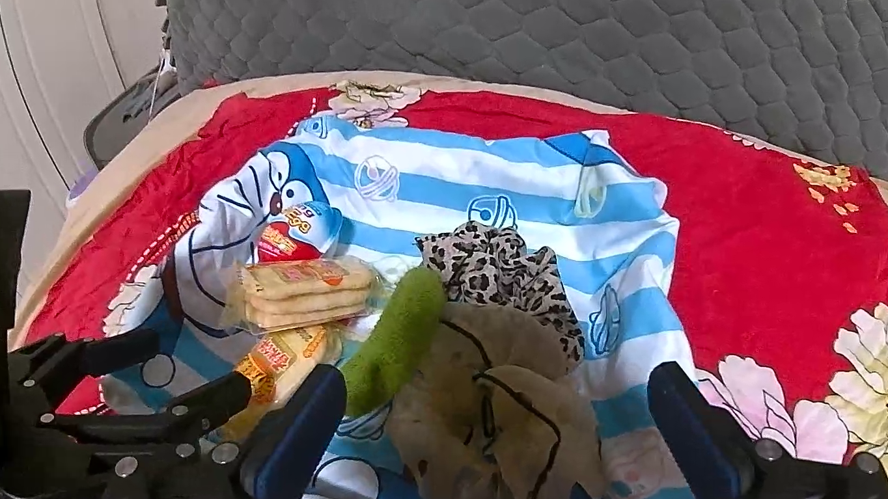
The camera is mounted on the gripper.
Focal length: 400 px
A pointer held at the beige scrunchie at (x=497, y=419) should indicate the biscuits. Which way in the image does it aim horizontally, left or right? Left
Moving the biscuits the least distance sideways to touch a side border, which border, left or right, would it touch? Left
If a level laser beam moves downward across the image from its top, which of the green scrunchie at (x=396, y=341) or the beige scrunchie at (x=497, y=419) does it cross first? The green scrunchie
